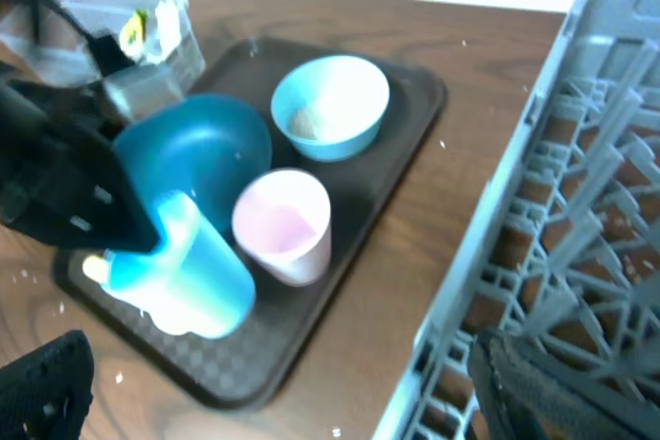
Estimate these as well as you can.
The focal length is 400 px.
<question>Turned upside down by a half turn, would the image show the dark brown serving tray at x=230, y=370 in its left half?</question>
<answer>no</answer>
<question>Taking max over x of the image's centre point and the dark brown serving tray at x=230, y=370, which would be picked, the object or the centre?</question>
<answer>the centre</answer>
